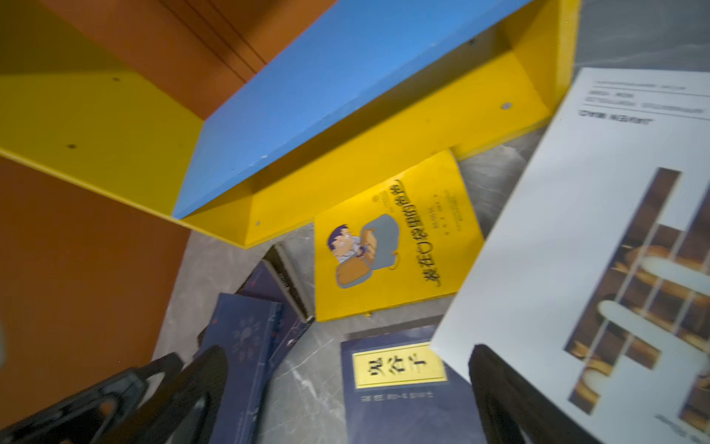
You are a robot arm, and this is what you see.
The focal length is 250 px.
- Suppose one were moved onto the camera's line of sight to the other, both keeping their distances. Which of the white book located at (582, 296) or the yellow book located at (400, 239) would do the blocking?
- the white book
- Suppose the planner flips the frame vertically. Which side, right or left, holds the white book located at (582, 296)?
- right
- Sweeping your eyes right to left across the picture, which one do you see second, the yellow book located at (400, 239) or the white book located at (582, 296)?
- the yellow book
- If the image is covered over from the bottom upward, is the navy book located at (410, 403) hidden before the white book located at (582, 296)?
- yes
